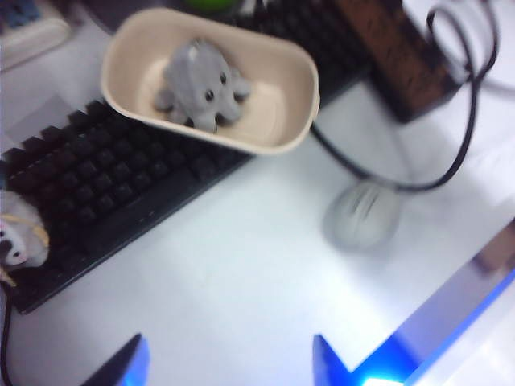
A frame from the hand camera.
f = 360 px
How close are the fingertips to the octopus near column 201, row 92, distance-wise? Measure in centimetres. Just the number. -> 25.9
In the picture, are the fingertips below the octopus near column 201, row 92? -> yes
